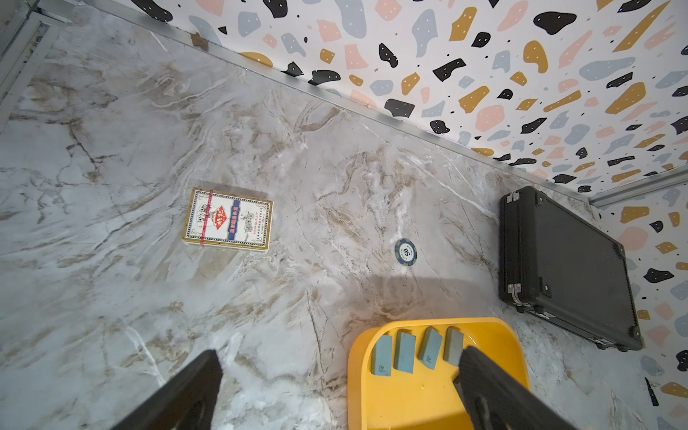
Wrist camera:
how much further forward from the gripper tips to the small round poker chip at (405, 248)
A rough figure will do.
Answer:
255 mm.
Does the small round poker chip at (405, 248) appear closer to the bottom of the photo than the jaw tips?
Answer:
No.
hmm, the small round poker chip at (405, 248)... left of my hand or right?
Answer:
Right.
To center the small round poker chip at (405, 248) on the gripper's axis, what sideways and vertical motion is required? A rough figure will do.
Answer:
Right 101 mm, down 113 mm.
